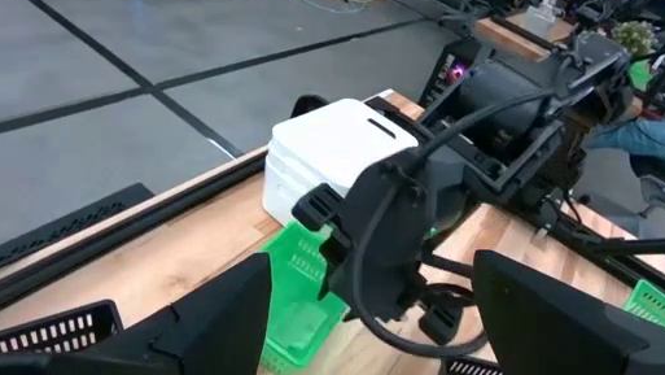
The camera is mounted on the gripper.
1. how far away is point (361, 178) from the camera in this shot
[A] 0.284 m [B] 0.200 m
A
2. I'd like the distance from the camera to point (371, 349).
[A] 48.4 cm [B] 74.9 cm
A
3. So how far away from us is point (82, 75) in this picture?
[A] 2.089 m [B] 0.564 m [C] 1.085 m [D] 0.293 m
A
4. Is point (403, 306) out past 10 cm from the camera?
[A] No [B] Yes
B
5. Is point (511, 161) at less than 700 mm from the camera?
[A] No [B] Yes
B
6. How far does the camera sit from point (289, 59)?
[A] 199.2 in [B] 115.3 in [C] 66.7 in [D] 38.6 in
B
